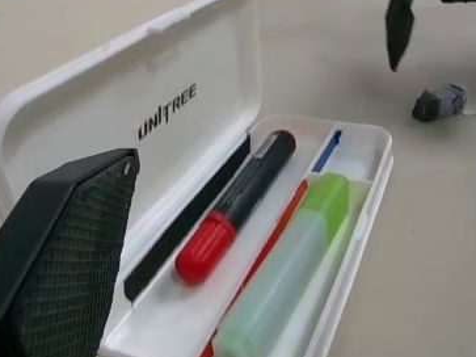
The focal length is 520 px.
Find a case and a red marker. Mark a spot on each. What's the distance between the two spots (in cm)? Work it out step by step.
Case: at (168, 89), depth ≈ 24.3 cm
Red marker: at (241, 197), depth ≈ 26.2 cm
Gap in the image plane ≈ 6.2 cm
Depth gap = 26.2 - 24.3 = 1.9 cm
Distance = √(gap in the image plane² + depth gap²) = √(6.2² + 1.9²) = 6.5 cm
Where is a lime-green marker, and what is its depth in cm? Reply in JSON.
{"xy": [256, 319], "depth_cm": 18.5}
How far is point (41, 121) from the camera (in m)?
0.17
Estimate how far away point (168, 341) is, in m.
0.20
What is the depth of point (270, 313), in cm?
19.3
